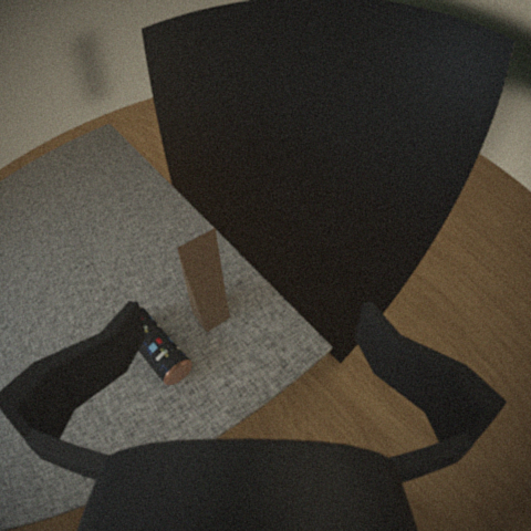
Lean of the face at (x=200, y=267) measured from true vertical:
0°
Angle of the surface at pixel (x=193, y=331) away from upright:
90°
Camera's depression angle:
51°
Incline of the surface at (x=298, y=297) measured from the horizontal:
90°
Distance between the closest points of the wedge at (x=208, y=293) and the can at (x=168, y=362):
0.05 metres
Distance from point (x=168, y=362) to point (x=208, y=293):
0.11 metres
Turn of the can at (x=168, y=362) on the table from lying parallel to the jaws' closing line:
43°
